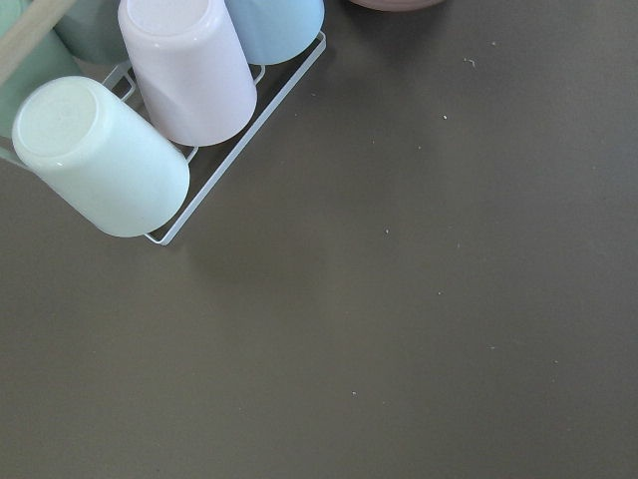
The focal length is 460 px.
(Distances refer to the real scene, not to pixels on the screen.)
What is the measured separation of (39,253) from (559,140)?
45.6 cm

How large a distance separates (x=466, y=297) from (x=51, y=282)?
1.146 feet

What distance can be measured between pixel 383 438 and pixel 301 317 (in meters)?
0.116

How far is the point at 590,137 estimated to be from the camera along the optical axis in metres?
0.394

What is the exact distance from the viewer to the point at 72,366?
385mm

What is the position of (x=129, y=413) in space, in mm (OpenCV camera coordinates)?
(-156, 140, 379)

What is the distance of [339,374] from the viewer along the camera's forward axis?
37.7cm

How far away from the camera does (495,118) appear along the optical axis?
1.310ft

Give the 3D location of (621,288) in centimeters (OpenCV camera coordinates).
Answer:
(24.7, 3.8, 37.8)

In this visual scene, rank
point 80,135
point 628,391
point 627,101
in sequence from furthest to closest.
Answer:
point 627,101 > point 628,391 > point 80,135

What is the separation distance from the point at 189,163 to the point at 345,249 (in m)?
0.154

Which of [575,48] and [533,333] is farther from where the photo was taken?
[575,48]

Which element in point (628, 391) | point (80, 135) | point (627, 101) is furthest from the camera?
point (627, 101)

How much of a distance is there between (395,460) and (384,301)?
125 millimetres

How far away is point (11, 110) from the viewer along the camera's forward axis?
0.920ft

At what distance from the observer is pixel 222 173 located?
0.400 meters

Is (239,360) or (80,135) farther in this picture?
(239,360)

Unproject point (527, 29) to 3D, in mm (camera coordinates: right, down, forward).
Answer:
(184, -188, 408)

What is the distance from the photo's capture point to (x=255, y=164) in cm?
40.2

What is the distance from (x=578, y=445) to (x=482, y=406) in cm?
8.0

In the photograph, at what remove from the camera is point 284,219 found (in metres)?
0.395

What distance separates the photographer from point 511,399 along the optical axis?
37.0 cm

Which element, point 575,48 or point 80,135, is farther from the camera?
point 575,48
